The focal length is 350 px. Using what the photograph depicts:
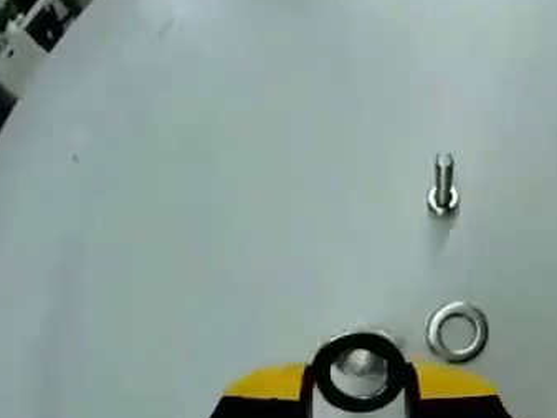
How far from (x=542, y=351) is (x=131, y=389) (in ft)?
1.03

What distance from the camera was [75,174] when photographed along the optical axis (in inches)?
16.42

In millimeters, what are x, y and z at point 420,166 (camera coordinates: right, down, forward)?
(98, -30, 229)

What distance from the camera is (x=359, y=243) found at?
0.741 ft

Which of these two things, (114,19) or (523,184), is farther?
(114,19)

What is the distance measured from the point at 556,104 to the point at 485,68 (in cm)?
6.8

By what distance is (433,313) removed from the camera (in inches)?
7.44

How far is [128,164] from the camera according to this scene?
1.203ft

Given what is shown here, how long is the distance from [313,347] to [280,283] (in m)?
0.05

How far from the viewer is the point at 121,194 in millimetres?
351

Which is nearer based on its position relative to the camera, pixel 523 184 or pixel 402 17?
pixel 523 184

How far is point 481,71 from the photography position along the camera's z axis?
23.8 centimetres

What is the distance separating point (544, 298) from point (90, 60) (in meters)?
0.77

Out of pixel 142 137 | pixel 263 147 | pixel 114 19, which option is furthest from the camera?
pixel 114 19

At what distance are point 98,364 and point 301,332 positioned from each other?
21.4cm

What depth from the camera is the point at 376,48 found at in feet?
0.95

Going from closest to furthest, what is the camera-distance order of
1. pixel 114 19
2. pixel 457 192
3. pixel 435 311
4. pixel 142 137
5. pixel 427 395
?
pixel 427 395, pixel 435 311, pixel 457 192, pixel 142 137, pixel 114 19

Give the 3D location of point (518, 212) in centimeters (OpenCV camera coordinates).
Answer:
(15.3, 0.2, 18.8)

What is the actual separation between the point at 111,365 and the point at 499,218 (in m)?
0.34

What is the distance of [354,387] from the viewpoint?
0.19 meters

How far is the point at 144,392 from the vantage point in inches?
9.87

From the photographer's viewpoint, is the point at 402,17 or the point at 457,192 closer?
the point at 457,192

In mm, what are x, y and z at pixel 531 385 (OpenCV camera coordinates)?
(141, 106, 146)
